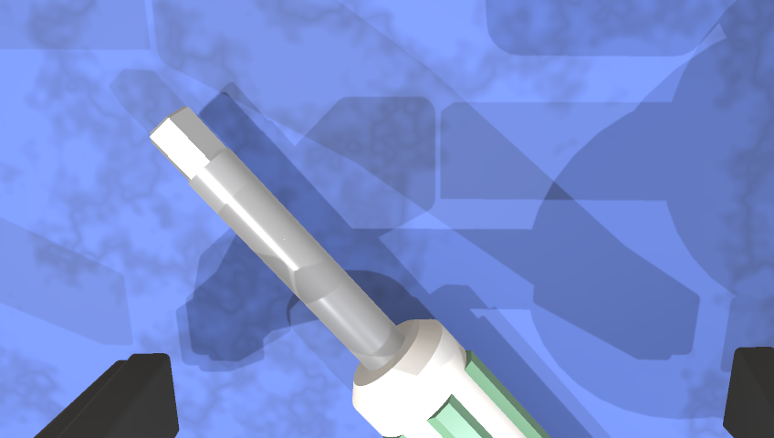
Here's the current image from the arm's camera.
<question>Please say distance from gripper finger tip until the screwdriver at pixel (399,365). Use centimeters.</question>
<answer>1.2 centimeters</answer>
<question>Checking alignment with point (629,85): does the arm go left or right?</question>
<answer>right</answer>
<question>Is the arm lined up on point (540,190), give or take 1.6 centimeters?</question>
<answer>no</answer>
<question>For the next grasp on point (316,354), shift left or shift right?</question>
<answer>left</answer>
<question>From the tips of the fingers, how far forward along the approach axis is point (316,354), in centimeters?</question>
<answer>1.7 centimeters</answer>
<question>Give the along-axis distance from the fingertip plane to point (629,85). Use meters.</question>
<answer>0.014 meters</answer>
